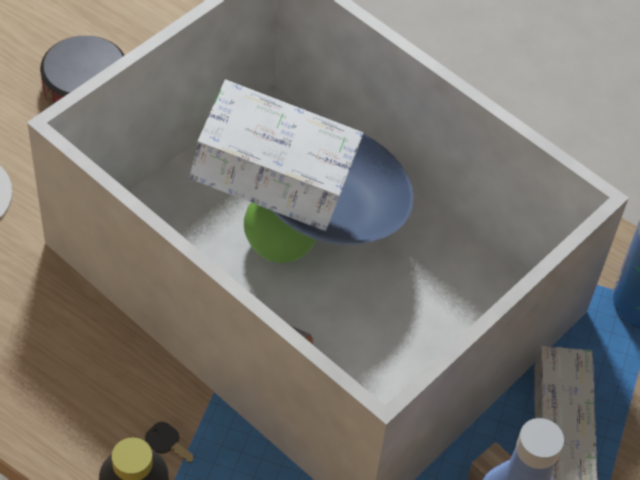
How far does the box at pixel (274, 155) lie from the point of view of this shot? 1.24 m
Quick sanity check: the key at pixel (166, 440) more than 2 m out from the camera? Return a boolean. False
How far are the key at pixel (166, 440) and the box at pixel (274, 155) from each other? 0.26 m
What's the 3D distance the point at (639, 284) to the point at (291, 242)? 0.31 m
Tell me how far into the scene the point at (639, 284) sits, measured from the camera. 1.33 m
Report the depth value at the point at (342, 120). 1.47 m
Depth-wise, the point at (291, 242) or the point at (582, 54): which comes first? The point at (291, 242)
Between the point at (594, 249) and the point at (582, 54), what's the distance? 1.45 m
